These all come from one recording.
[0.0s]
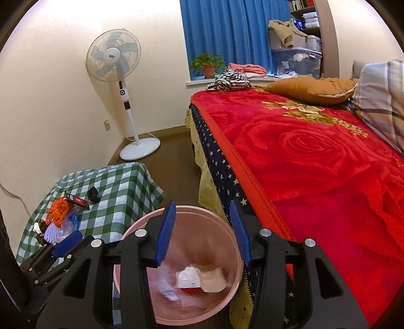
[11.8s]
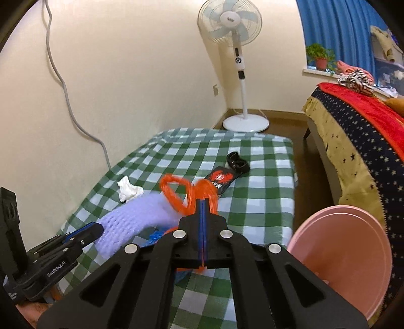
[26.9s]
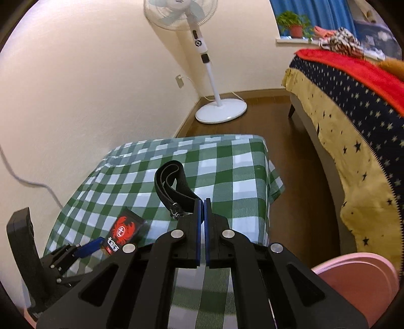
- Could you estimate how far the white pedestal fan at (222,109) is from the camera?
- 1065 mm
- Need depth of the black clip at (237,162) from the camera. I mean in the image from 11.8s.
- 325 mm
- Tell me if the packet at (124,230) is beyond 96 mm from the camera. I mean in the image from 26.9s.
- Yes
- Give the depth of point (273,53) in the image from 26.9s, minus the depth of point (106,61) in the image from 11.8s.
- 549 mm
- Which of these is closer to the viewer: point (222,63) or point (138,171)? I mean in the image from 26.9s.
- Point (138,171)
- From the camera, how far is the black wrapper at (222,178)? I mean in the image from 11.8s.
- 318 mm
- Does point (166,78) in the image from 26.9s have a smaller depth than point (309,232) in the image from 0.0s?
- No
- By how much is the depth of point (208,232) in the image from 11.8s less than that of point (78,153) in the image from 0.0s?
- 634 mm
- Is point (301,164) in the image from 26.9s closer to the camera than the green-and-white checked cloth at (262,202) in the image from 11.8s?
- No
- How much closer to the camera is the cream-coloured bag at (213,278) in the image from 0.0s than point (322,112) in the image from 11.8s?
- 212 mm
